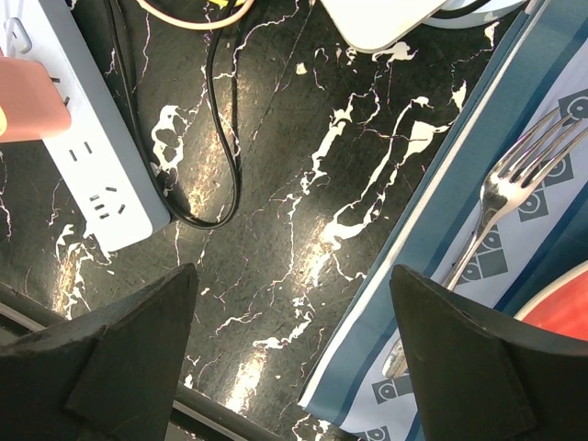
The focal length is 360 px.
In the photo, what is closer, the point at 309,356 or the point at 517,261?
the point at 517,261

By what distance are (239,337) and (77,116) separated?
0.602ft

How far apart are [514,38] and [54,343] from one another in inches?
9.09

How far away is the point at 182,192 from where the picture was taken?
24.6 centimetres

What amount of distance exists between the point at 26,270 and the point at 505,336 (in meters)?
0.343

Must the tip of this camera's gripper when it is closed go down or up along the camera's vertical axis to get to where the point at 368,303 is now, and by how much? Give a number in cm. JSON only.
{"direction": "down", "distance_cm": 3.4}

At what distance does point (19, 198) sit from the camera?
272 millimetres

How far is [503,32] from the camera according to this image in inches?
7.35

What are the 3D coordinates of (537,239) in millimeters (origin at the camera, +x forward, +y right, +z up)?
(209, 141, -9)

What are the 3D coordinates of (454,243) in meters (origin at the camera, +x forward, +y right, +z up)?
(0.219, 0.096, -0.011)

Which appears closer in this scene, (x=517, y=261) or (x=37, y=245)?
(x=517, y=261)

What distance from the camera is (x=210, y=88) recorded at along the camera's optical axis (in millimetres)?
222

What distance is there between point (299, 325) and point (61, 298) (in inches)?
7.85

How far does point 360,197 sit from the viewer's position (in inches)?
8.86

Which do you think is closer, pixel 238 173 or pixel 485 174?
pixel 485 174

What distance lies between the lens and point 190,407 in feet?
1.011

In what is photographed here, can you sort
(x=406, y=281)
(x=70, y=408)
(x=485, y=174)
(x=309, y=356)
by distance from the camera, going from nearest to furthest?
(x=70, y=408), (x=406, y=281), (x=485, y=174), (x=309, y=356)

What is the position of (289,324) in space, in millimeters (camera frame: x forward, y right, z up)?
(260, -6, -73)

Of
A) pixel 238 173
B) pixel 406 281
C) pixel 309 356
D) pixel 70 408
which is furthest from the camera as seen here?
pixel 309 356

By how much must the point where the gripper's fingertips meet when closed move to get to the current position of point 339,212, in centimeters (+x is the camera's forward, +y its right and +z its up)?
(8.1, 2.8, 2.7)

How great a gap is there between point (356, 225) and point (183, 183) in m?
0.119

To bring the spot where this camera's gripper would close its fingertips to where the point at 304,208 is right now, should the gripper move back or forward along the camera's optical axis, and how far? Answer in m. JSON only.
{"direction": "forward", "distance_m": 0.084}

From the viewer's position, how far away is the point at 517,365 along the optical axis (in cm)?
6.2

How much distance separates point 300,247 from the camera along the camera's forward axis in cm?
24.2

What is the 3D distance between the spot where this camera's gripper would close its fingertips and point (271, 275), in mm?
105

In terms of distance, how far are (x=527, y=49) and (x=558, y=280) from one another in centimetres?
12.2

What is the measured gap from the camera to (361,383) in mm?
258
